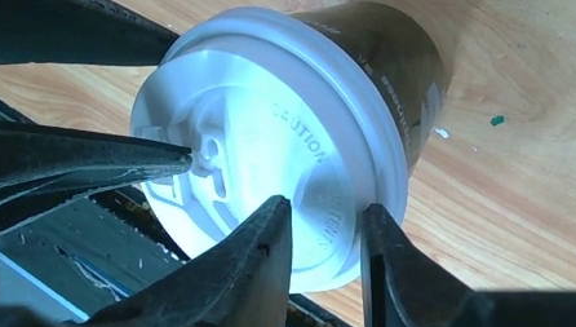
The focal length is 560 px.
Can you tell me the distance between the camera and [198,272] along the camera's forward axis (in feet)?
0.32

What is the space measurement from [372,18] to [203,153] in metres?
0.08

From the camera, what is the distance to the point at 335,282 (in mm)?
160

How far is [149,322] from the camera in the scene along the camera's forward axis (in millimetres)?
71

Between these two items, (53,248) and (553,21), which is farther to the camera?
(53,248)

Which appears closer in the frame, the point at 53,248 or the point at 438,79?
the point at 438,79

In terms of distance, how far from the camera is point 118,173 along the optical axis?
15.5cm

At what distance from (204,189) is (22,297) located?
407mm

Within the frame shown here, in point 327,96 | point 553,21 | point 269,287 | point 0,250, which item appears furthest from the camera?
point 0,250

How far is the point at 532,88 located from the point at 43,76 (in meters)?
0.29

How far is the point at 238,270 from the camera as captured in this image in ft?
0.31

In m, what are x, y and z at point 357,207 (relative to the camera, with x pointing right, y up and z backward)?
(0.018, -0.011, -0.141)

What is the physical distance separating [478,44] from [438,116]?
0.04m

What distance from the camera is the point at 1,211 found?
0.16 meters

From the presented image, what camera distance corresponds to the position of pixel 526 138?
219mm

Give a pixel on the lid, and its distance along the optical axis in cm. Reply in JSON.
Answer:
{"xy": [258, 132], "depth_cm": 15.0}

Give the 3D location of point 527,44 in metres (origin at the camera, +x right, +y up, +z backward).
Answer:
(0.092, 0.046, -0.202)

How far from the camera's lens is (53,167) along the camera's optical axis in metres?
0.13
